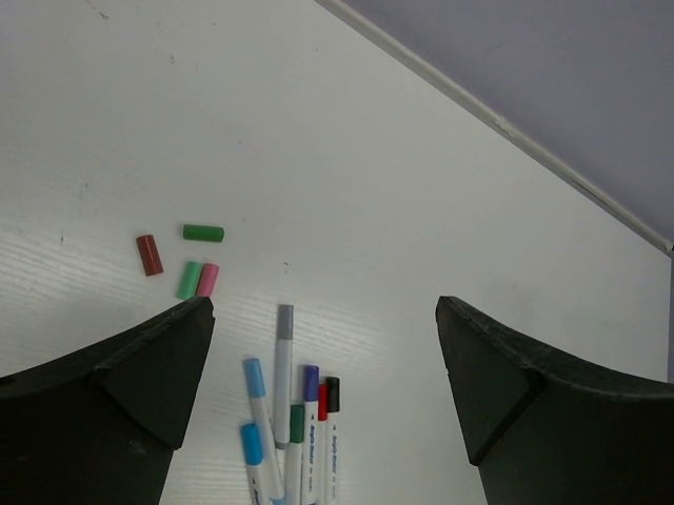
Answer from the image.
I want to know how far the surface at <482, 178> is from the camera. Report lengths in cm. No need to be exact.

Estimated at 52 cm.

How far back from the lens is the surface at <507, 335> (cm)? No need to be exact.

Estimated at 10 cm.

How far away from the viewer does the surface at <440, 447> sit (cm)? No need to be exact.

That's 44 cm.

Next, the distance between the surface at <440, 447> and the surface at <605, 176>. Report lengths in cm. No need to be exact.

Close to 49 cm.

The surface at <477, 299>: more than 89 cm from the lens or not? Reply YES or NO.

NO.

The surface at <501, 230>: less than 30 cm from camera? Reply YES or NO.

NO.

